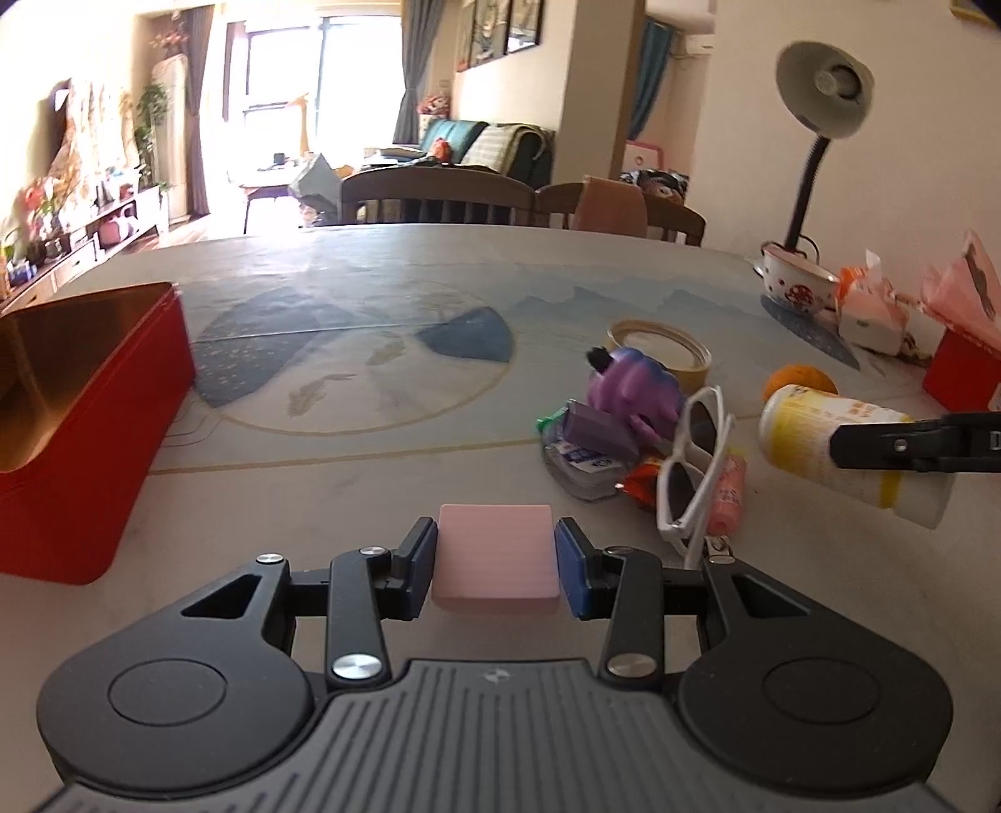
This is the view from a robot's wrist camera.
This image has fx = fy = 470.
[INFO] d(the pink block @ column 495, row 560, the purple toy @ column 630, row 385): 12 cm
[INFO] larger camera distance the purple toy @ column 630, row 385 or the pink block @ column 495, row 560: The purple toy
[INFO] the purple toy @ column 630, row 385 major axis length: 6 cm
